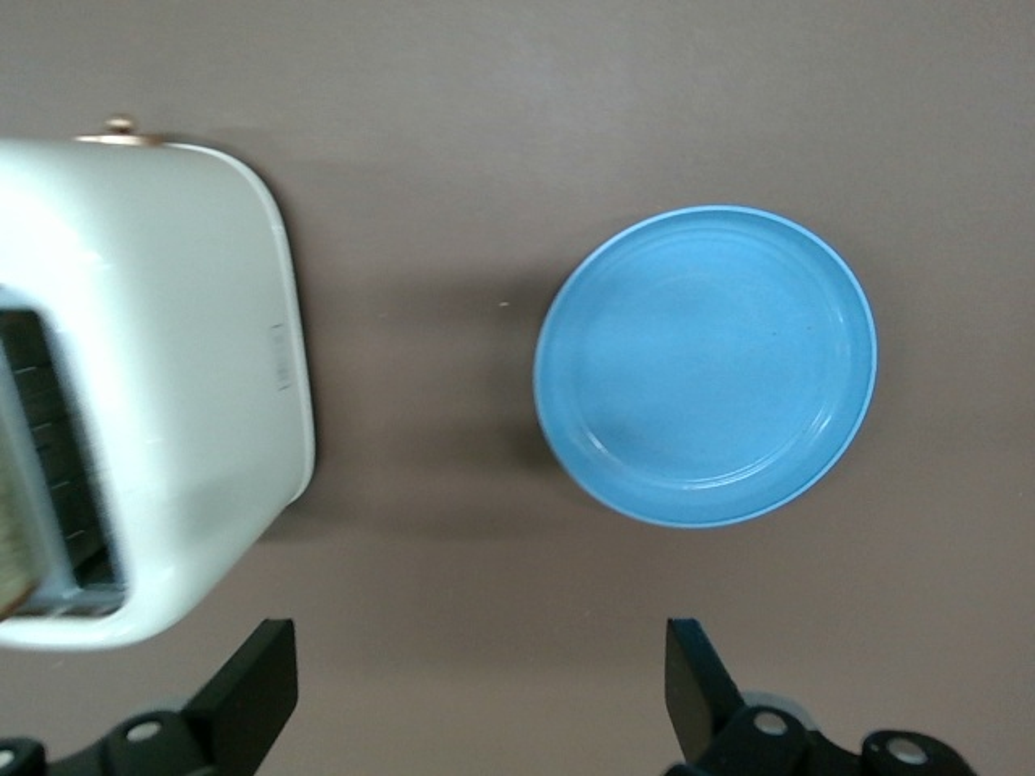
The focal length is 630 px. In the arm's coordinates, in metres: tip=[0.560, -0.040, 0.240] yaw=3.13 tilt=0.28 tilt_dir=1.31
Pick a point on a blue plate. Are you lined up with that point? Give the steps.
Blue plate: at (707, 362)
Spot straight below the gripper: (530, 366)
Offset right in the image ≈ 0.108 m
Offset up in the image ≈ -0.004 m
Image right, in the arm's axes = (cos(yaw), sin(yaw)) = (cos(3.13), sin(3.13)) = (-1.000, 0.012)
Image up, in the arm's axes = (-sin(yaw), cos(yaw)) = (-0.012, -1.000)
Move = offset right × image right + offset up × image up = 0.108 × (-1.000, 0.012) + (-0.004) × (-0.012, -1.000) = (-0.108, 0.005) m
Target = tip + move = (0.560, -0.040) + (-0.108, 0.005) = (0.452, -0.035) m
Distance to move = √((-0.108)² + 0.005²) = 0.108 m
Lined up (within 0.02 m)? 0.108 ≥ 0.02, so no
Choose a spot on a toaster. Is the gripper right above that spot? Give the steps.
Toaster: at (147, 372)
Spot straight below the gripper: (530, 366)
Offset right in the image ≈ -0.148 m
Offset up in the image ≈ 0.039 m
Image right, in the arm's axes = (cos(yaw), sin(yaw)) = (cos(3.13), sin(3.13)) = (-1.000, 0.012)
Image up, in the arm's axes = (-sin(yaw), cos(yaw)) = (-0.012, -1.000)
Move = offset right × image right + offset up × image up = -0.148 × (-1.000, 0.012) + 0.039 × (-0.012, -1.000) = (0.148, -0.041) m
Target = tip + move = (0.560, -0.040) + (0.148, -0.041) = (0.708, -0.081) m
Distance to move = √(0.148² + (-0.041)²) = 0.154 m
Lined up (within 0.02 m)? 0.154 ≥ 0.02, so no
